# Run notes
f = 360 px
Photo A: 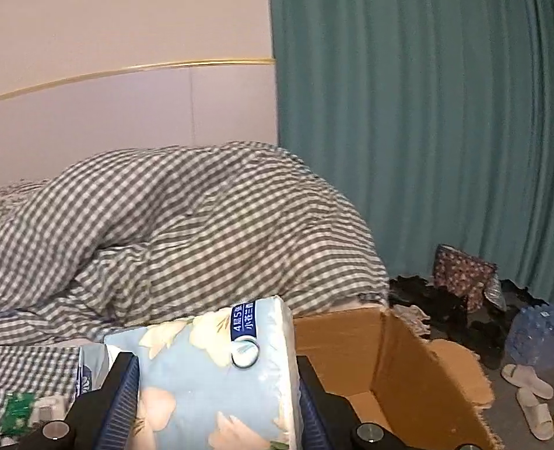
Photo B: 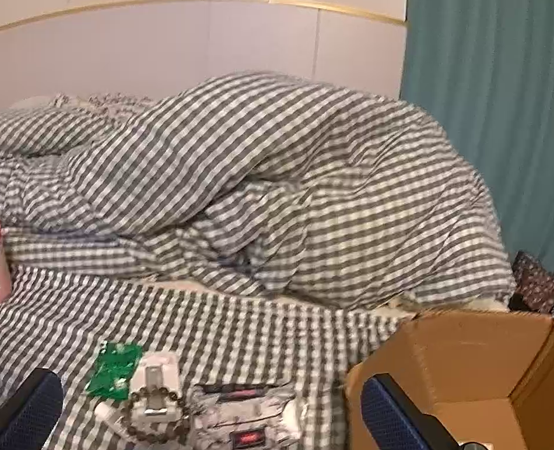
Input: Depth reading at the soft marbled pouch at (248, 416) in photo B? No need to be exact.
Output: Roughly 0.3m.
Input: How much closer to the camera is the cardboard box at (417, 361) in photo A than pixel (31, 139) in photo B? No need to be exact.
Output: 0.2m.
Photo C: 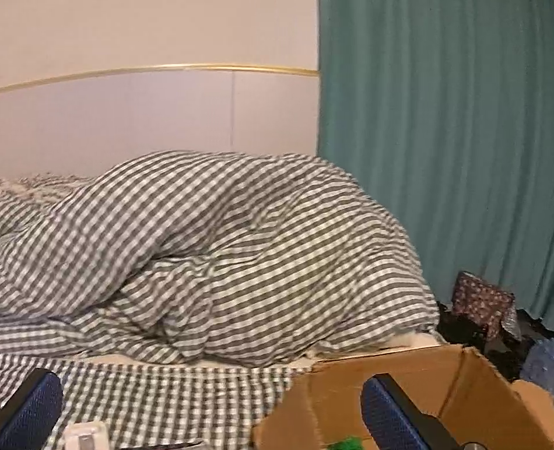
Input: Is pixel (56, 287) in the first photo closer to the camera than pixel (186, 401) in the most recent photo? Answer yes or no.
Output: No.
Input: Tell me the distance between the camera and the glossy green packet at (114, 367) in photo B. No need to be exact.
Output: Roughly 0.4m.
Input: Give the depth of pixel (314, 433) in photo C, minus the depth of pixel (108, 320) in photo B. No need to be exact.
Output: -0.2m.
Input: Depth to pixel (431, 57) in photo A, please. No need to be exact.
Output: Roughly 1.5m.
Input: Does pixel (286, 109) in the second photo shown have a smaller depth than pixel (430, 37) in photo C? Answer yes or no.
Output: Yes.
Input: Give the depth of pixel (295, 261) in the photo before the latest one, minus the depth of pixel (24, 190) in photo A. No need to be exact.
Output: -0.4m.
